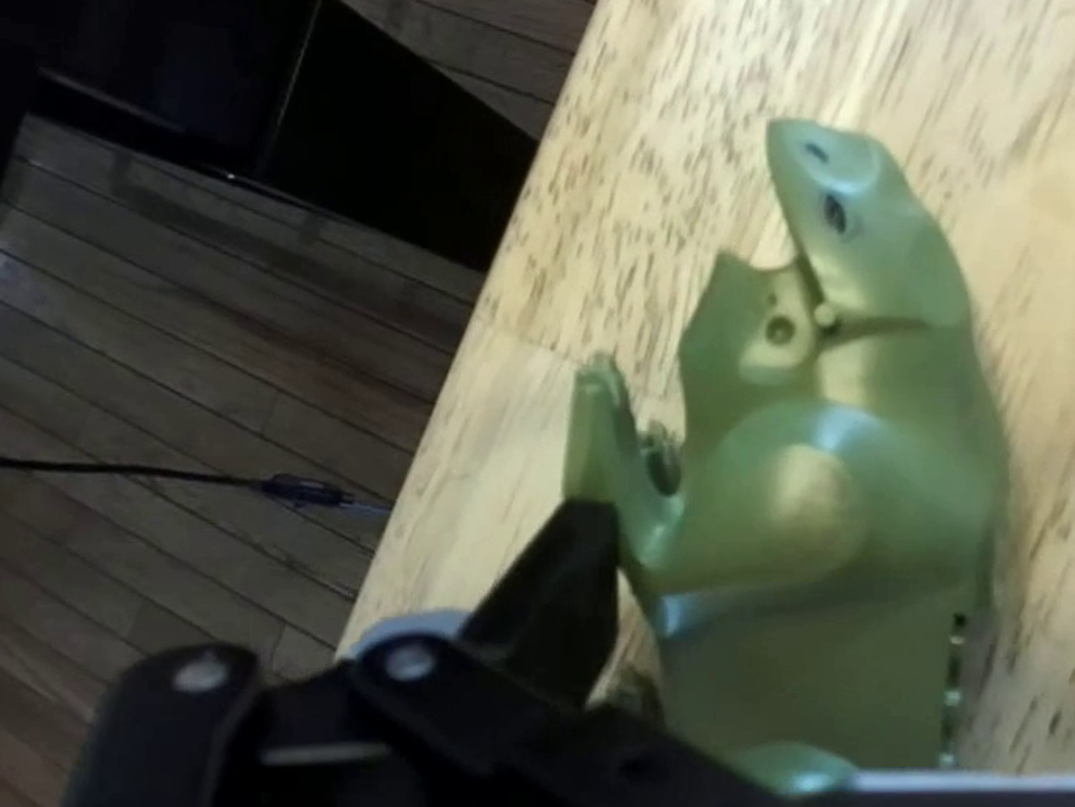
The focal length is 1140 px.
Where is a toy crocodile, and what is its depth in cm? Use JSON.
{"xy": [816, 517], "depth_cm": 14.2}
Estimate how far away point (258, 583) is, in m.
1.189
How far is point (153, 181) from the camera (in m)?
1.255
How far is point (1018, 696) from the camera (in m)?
0.173
